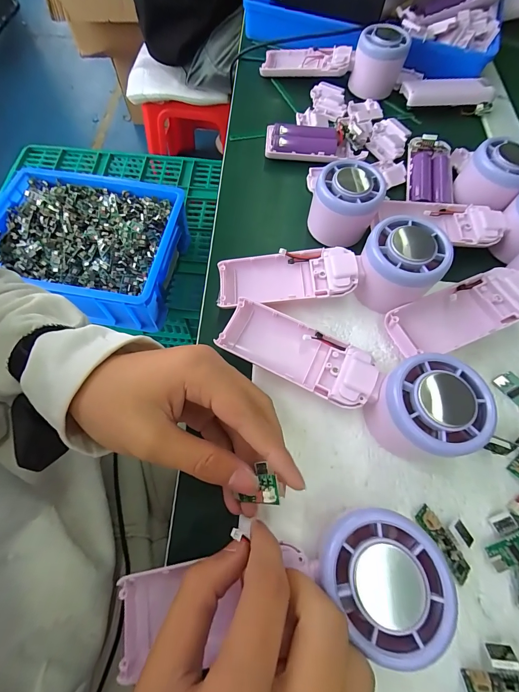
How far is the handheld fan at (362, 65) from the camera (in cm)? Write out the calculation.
Endpoints: (267, 50), (397, 79)
Real size ≈ 15.8 cm
Size in pixels = √((397 − 267)² + (79 − 50)²) = 133 px
Focal length ≈ 320 px
Distance from the camera = focal length × real size / size in pixels = 320 × 15.8 / 133 = 38.0 cm
